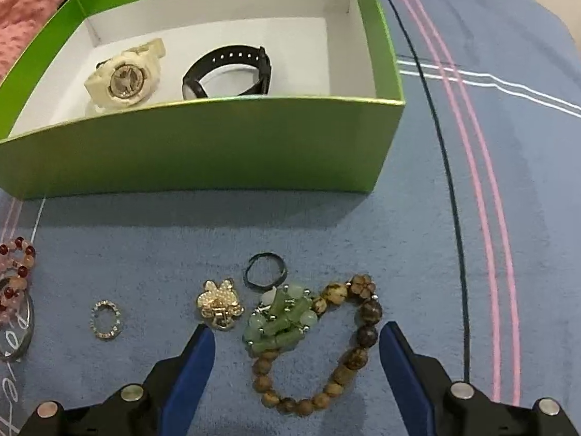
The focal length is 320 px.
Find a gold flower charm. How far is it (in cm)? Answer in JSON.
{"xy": [219, 304], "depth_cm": 14.5}
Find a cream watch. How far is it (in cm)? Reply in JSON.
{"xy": [124, 80], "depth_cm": 18.4}
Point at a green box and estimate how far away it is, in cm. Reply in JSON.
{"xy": [325, 135], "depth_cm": 13.1}
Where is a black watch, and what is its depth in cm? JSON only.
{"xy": [251, 56], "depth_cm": 20.2}
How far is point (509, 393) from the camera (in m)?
0.14
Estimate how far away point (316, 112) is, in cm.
11.7
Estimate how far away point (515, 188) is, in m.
0.18
